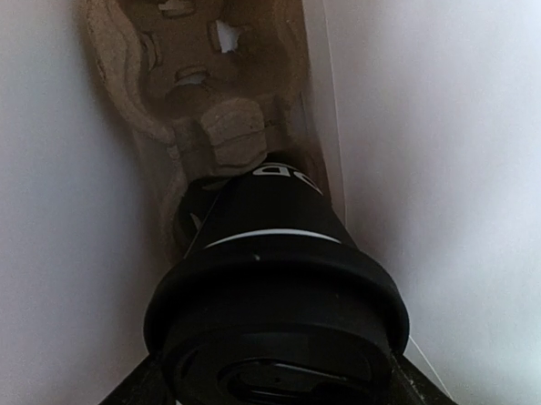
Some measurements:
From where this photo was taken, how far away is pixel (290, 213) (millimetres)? 103 mm
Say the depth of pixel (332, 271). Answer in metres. 0.08 m
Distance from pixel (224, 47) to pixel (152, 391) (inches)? 6 in
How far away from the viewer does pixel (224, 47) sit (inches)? 6 in
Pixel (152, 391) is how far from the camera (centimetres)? 7 cm
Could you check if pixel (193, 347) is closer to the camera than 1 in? no
